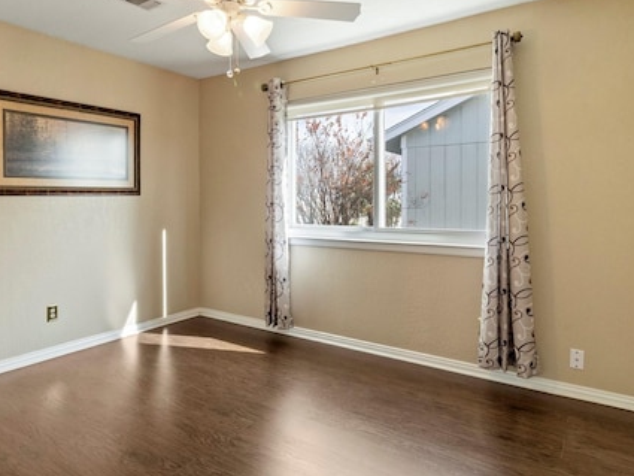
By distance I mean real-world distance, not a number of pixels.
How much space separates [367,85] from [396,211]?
1.03 meters

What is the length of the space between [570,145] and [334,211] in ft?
5.92

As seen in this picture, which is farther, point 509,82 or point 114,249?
point 114,249

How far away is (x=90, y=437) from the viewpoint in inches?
91.3

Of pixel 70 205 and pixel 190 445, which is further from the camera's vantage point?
pixel 70 205

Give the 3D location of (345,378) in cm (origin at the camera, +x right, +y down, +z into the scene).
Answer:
(18, 96, 325)

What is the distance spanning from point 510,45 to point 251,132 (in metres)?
2.28

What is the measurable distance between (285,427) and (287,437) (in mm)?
108

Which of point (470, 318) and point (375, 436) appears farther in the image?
point (470, 318)

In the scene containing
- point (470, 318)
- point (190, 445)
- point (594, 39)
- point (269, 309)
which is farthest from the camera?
point (269, 309)

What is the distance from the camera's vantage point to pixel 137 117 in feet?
13.1

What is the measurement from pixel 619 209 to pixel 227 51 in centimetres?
240

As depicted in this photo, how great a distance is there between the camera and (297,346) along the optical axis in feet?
12.7

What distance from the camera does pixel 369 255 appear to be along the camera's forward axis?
12.3 ft

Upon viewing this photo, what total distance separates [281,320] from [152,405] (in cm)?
154

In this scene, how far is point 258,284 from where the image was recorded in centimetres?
439

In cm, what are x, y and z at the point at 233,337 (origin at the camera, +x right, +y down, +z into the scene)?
(-75, 88, 406)

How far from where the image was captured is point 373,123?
12.4 feet

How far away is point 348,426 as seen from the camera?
2.59 metres

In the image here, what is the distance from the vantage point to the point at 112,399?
2.77 metres

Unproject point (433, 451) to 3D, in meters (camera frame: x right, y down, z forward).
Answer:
(0.56, 1.04, 2.37)

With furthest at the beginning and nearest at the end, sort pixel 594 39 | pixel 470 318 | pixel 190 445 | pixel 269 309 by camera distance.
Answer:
pixel 269 309, pixel 470 318, pixel 594 39, pixel 190 445

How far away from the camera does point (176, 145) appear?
4.44 metres
